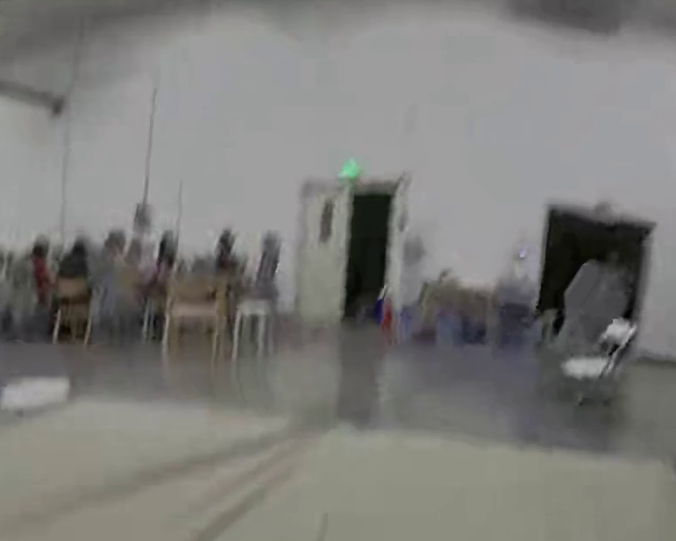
[INFO] the spot at pixel (x=85, y=35) z distance from camera: 8.2m.
[INFO] direct distance the spot at pixel (x=282, y=115)–the spot at pixel (x=85, y=35): 4.5m.
[INFO] the spot at pixel (x=652, y=516) z distance from camera: 0.9m.
[INFO] the spot at pixel (x=228, y=360) camera range: 4.8m.
